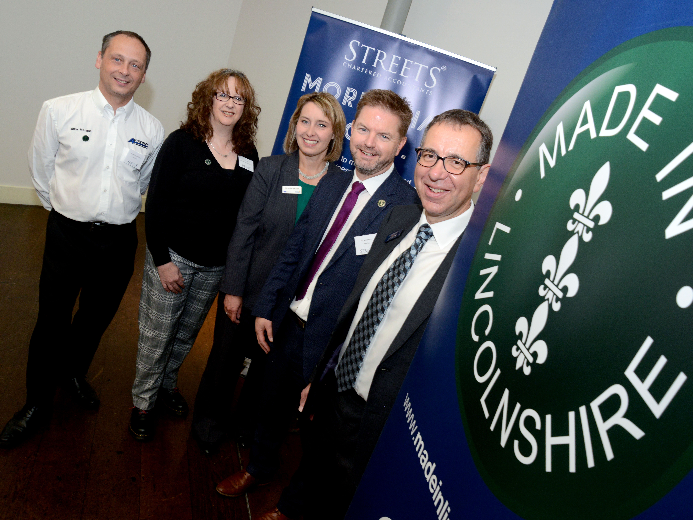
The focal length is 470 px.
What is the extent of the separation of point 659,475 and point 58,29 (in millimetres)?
5605

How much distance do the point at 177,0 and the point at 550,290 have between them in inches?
223

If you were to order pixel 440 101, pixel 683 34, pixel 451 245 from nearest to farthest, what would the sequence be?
pixel 683 34 < pixel 451 245 < pixel 440 101

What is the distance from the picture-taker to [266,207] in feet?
7.31

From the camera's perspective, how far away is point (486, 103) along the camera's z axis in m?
3.42

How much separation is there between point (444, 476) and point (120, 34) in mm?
2269

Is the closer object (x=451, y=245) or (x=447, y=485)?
(x=447, y=485)

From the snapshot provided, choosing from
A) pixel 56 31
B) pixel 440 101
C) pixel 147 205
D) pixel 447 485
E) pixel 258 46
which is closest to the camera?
pixel 447 485

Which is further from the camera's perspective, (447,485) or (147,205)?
(147,205)

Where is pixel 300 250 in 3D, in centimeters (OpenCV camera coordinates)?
(-21, -4, 215)

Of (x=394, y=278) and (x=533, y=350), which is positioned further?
(x=394, y=278)

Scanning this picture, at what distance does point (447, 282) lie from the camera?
4.12 ft

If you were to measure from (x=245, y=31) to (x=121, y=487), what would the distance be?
497 centimetres

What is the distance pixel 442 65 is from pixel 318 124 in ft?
3.51

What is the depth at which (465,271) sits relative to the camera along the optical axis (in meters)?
1.12

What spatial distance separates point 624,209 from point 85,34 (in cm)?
543

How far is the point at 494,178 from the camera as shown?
1.13 meters

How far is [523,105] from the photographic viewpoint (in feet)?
3.58

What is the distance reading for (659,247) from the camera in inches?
22.5

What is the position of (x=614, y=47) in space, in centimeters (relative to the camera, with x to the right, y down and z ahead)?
(43, -34, 77)

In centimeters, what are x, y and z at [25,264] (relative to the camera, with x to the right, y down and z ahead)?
(-256, 3, 377)

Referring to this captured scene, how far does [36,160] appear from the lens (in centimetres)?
218

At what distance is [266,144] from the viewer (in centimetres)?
536
